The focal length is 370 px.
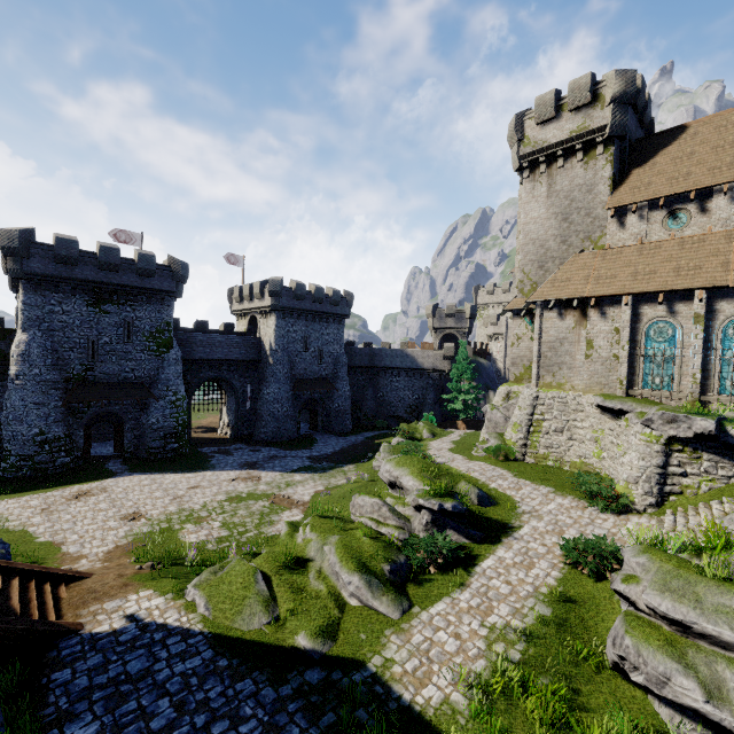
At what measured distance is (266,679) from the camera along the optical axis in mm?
7922

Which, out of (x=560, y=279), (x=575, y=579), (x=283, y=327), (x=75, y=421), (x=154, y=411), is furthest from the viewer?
(x=283, y=327)

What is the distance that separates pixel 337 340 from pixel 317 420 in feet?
33.3

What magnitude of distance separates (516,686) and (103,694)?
8424 mm

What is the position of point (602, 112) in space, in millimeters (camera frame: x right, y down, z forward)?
(15081, -16256, 23484)

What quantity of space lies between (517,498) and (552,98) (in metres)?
26.5

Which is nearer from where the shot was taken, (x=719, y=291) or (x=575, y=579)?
(x=575, y=579)

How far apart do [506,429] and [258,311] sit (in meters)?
28.9

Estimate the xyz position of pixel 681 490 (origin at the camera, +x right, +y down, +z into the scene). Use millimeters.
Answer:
(12693, 4971, 14797)

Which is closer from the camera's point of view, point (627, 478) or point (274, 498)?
point (627, 478)

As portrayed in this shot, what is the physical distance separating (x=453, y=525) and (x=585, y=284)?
670 inches

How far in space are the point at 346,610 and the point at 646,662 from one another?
670cm

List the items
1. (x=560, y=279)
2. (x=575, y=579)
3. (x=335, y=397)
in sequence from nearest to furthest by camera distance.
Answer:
1. (x=575, y=579)
2. (x=560, y=279)
3. (x=335, y=397)

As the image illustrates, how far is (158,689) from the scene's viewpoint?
7.56m

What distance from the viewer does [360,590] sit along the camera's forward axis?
394 inches

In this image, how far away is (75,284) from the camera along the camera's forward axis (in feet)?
89.7

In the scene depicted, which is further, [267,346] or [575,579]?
[267,346]

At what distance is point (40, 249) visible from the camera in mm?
25812

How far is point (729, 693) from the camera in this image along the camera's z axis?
21.5ft

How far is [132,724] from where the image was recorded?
6855 mm

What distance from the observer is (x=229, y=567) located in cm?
1120

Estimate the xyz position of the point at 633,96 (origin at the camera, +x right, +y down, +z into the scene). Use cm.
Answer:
(1654, -1675, 2277)

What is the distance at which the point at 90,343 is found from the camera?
92.9 feet
